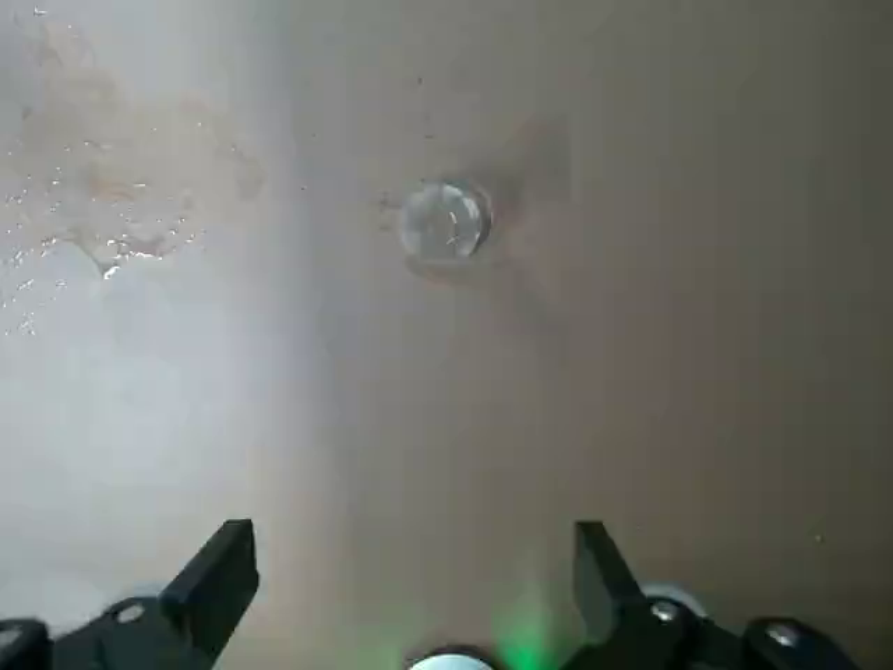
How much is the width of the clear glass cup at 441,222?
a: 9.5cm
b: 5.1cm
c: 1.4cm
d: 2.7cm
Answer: a
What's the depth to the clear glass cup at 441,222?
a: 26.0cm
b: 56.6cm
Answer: b
